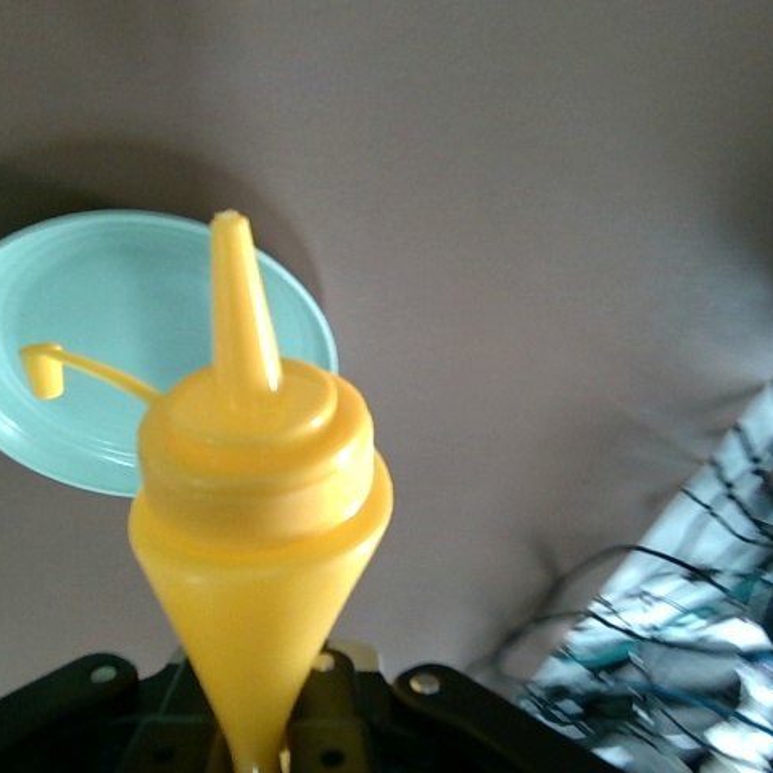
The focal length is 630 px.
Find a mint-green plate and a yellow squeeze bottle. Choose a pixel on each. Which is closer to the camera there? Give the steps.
Mint-green plate: at (87, 306), depth ≈ 31.5 cm
Yellow squeeze bottle: at (258, 532), depth ≈ 9.0 cm
Compare the depths: 9.0 < 31.5
Closer: yellow squeeze bottle
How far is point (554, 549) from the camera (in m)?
0.57
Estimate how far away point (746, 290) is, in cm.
37.2
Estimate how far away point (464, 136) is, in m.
0.28
